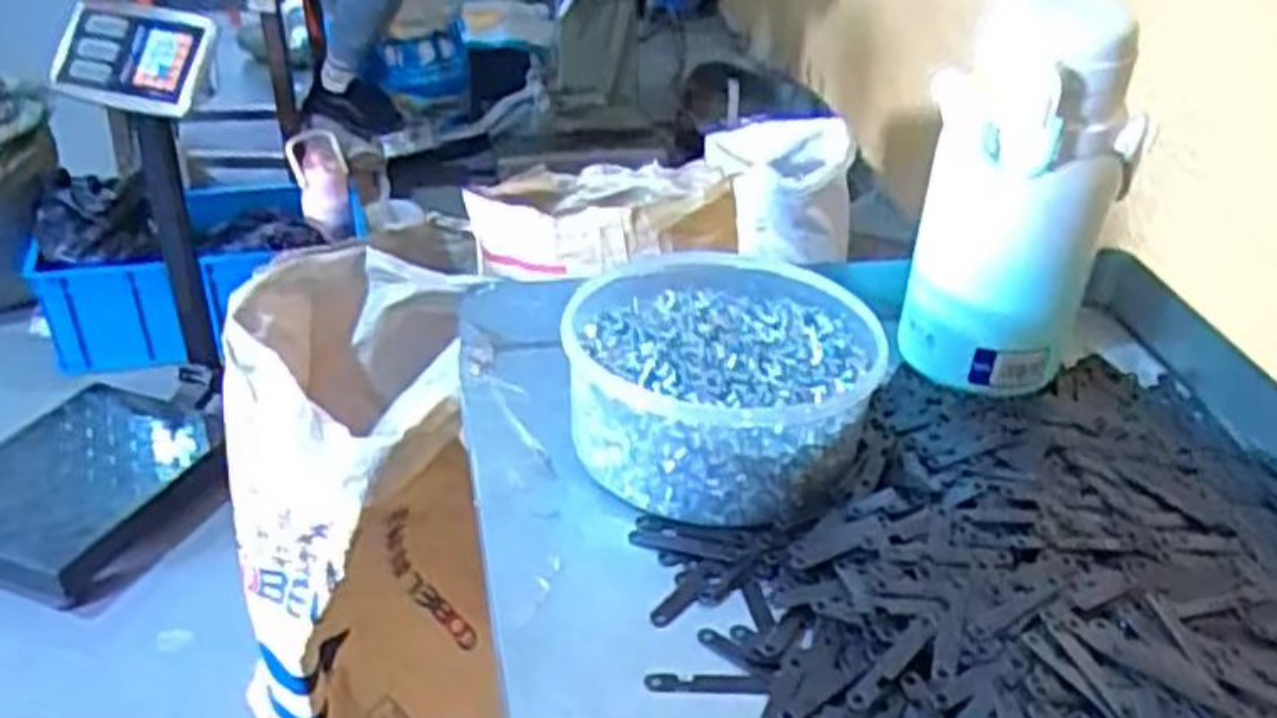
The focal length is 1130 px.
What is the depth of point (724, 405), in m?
0.536
